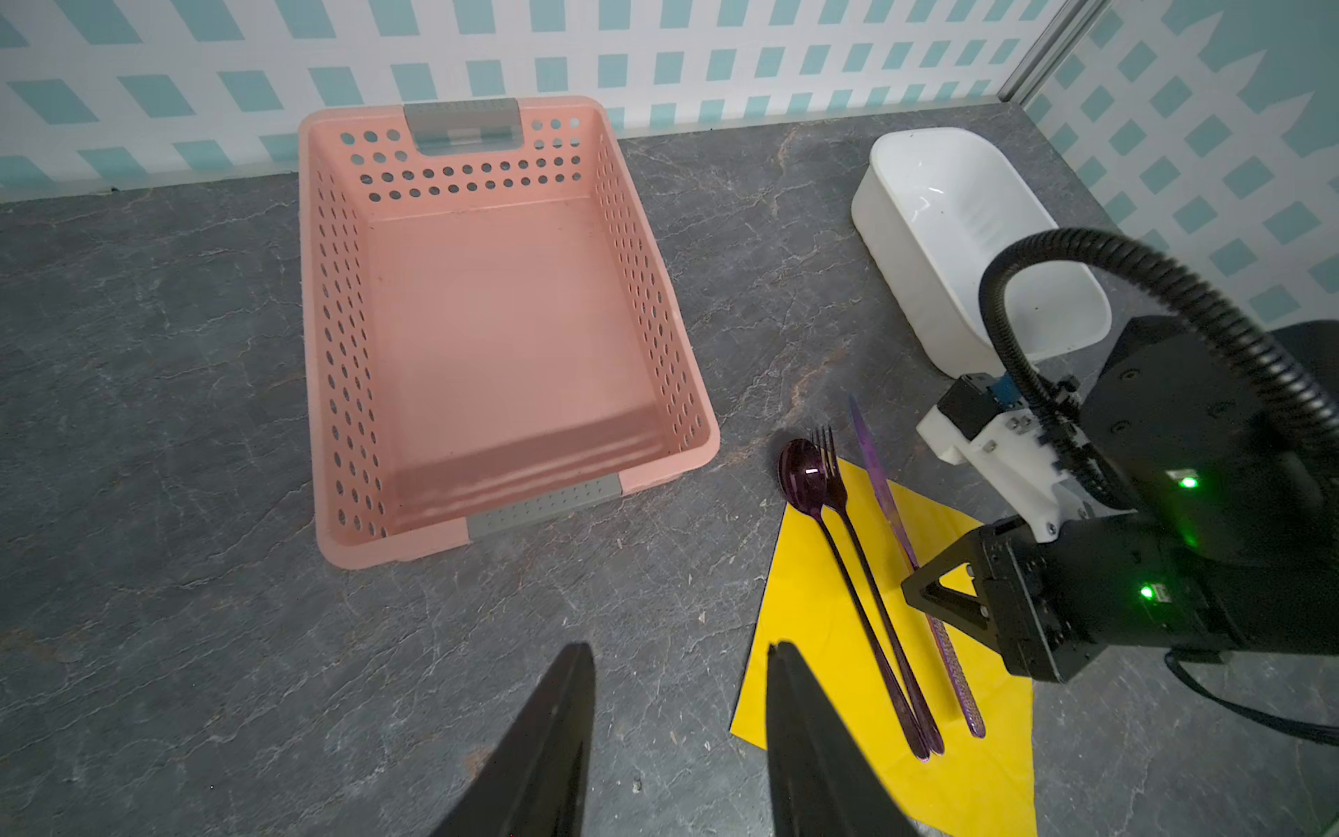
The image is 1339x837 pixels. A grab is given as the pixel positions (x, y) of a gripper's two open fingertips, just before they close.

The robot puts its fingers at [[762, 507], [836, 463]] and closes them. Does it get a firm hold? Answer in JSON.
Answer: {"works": true}

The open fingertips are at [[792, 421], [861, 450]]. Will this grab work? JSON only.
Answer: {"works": false, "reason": "misses"}

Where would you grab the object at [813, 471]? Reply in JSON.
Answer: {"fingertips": [[750, 490], [834, 454]]}

